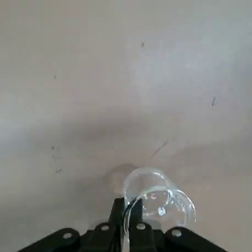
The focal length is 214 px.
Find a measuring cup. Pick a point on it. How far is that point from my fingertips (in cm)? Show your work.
Where the fingertips would meet: at (129, 207), depth ≈ 15.6 cm
Measuring cup: at (176, 206), depth ≈ 23.4 cm
Ahead = object depth - fingertip depth = 23.4 - 15.6 = 7.8 cm
Right of the fingertips ≈ 4.7 cm
Down from the fingertips ≈ 2.6 cm
Distance = √(ahead² + right² + down²) = √(7.8² + 4.7² + 2.6²) = 9.5 cm
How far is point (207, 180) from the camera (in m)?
0.254
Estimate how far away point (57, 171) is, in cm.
25.5
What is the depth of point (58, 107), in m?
0.243
